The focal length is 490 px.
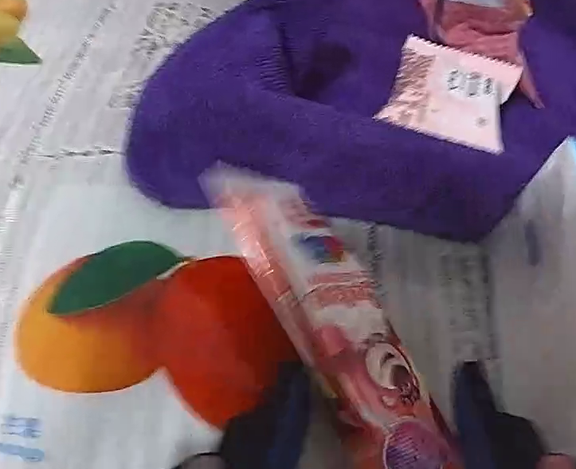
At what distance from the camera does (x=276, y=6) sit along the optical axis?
0.158 m

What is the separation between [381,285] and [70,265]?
0.094m

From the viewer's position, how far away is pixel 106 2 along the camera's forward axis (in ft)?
0.690

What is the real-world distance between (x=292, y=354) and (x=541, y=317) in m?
0.069

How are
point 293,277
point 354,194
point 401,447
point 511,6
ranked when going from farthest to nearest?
point 511,6
point 354,194
point 293,277
point 401,447

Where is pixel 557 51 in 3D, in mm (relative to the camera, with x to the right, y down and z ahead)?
(164, -118, 259)

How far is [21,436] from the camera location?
0.104m

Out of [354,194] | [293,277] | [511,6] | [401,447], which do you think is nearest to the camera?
[401,447]

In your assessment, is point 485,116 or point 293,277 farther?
point 485,116

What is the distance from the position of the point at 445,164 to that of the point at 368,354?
61 mm

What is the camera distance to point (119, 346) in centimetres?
12.3

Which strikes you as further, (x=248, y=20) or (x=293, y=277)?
(x=248, y=20)

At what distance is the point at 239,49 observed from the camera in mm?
143

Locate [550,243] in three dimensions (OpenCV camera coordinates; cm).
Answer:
(7.1, 0.2, 12.0)

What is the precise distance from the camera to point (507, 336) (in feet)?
0.443

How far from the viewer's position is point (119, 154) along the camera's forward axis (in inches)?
6.21

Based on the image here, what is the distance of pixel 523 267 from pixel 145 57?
16.3cm

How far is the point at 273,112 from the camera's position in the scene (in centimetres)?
13.2

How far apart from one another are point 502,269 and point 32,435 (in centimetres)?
14.6

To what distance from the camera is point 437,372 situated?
0.440 ft

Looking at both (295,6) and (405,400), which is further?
(295,6)

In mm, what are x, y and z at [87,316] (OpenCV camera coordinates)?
(-56, 21, 126)

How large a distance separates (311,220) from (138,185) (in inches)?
2.18
